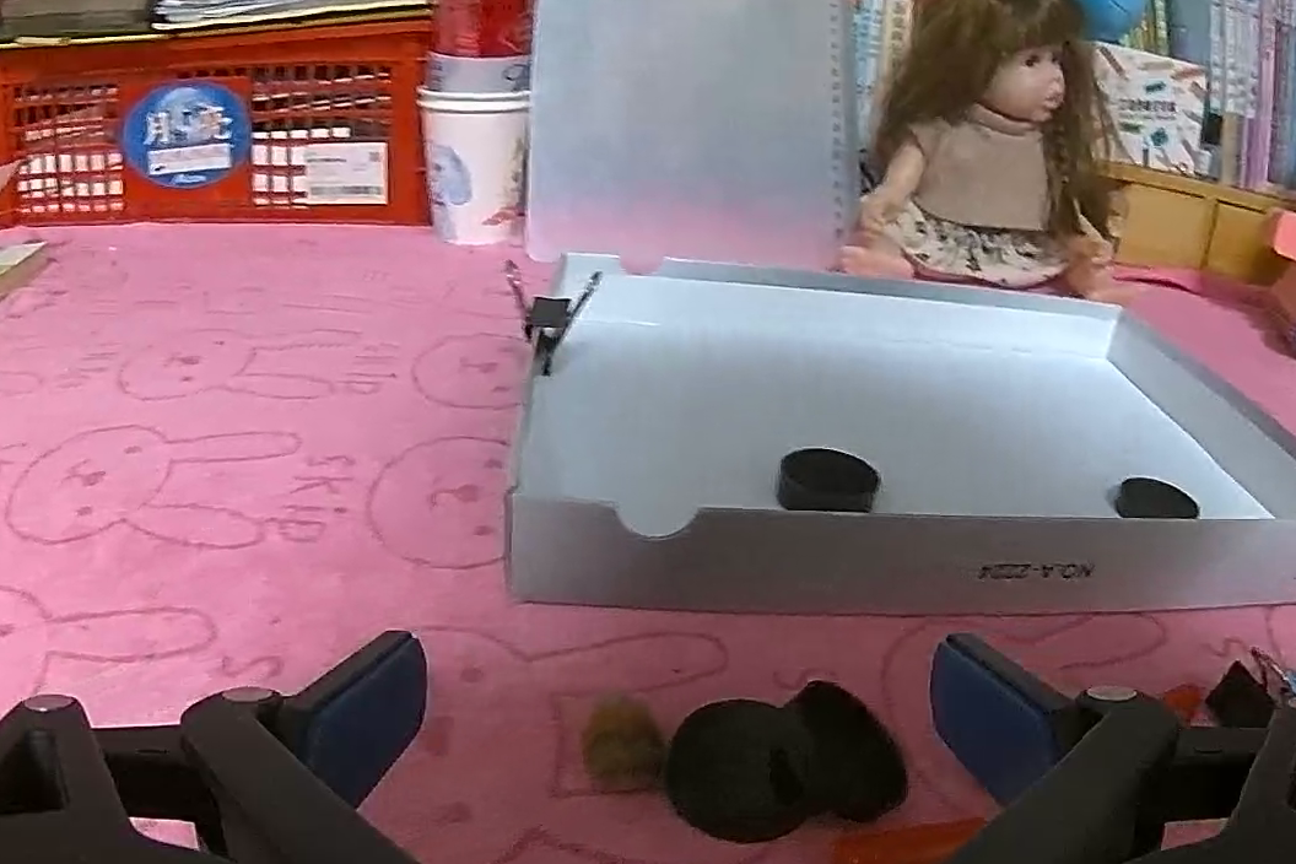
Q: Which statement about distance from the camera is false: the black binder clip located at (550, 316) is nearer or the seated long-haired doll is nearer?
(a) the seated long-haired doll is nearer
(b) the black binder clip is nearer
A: (a) the seated long-haired doll is nearer
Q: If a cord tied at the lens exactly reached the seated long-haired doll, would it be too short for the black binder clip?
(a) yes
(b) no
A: (b) no
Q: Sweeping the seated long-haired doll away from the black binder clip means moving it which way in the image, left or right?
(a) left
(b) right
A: (b) right
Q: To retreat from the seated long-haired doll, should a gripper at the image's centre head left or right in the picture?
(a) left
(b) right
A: (a) left
